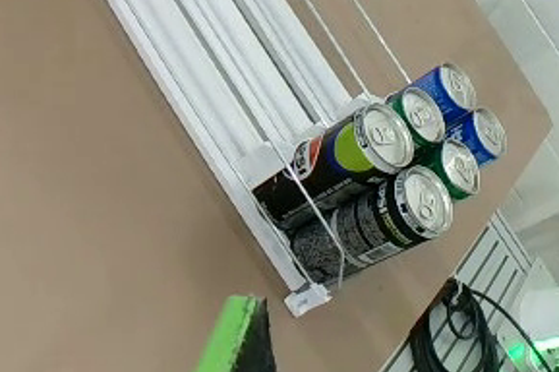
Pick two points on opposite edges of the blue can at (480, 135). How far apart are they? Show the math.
Actual size ≈ 4.7 cm
Edges: (464, 119), (499, 154)
Size in pixels = √((499 − 464)² + (154 − 119)²) = 49 px
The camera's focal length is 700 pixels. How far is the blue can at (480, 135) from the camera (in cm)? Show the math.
Distance = focal length × actual size ÷ size in pixels = 700 × 4.7 ÷ 49 = 67.1 cm
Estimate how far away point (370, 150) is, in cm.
49.8
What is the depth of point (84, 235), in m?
0.461
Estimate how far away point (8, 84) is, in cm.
47.0
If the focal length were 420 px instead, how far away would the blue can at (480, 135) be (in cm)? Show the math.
Distance = focal length × actual size ÷ size in pixels = 420 × 4.7 ÷ 49 = 40.3 cm
